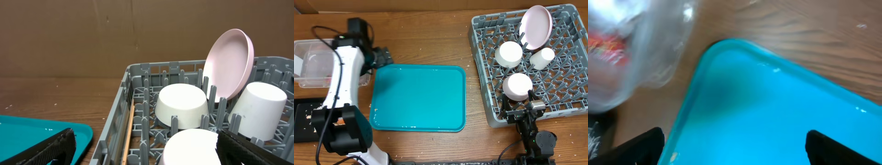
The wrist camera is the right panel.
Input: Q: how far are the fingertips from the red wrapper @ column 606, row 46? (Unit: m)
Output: Roughly 0.197 m.
